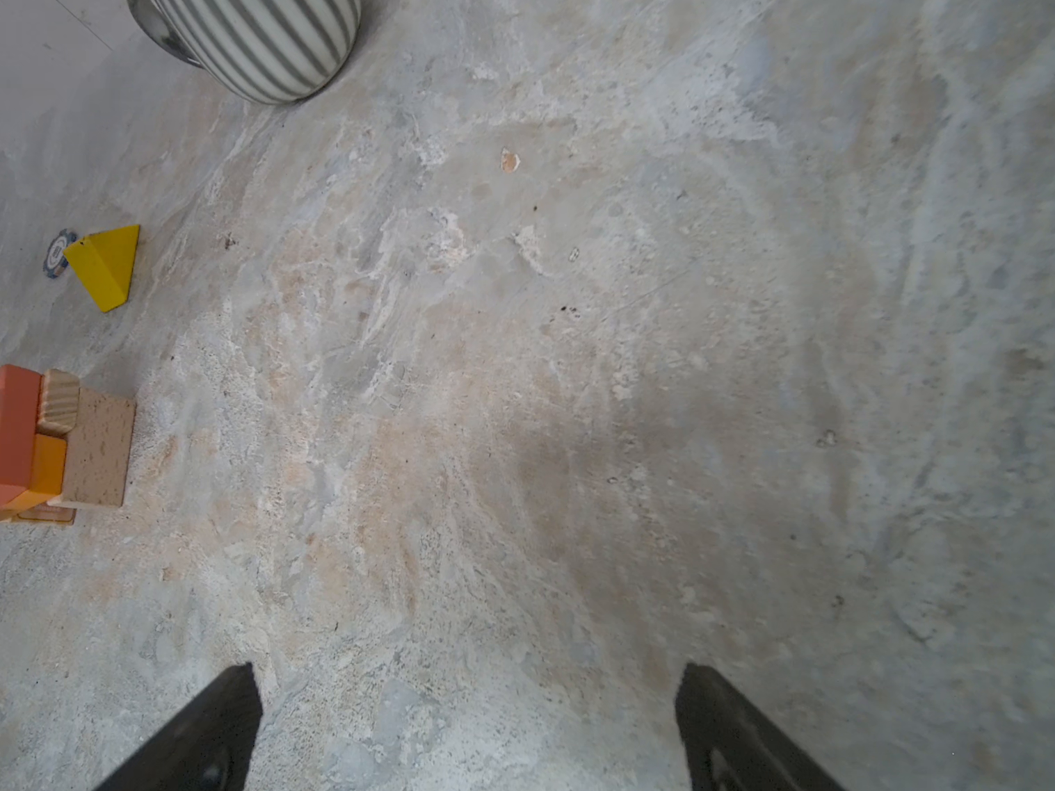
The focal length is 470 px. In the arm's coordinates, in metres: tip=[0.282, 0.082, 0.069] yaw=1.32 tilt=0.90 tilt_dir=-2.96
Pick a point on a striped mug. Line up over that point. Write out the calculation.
Striped mug: pixel (255, 28)
Where the gripper would land: (548, 659)
Error right in the picture ≈ -0.107 m
Error up in the picture ≈ 0.253 m
Picture right, in the arm's axes = (cos(yaw), sin(yaw)) = (cos(1.32), sin(1.32)) = (0.248, 0.969)
Picture up, in the arm's axes = (-sin(yaw), cos(yaw)) = (-0.969, 0.248)
Move = error right × picture right + error up × picture up = -0.107 × (0.248, 0.969) + 0.253 × (-0.969, 0.248) = (-0.272, -0.041) m
Target = tip + move = (0.282, 0.082) + (-0.272, -0.041) = (0.010, 0.041) m
Distance to move = √((-0.272)² + (-0.041)²) = 0.275 m
Lined up before moving (within 0.02 m)? 0.275 ≥ 0.02, so no
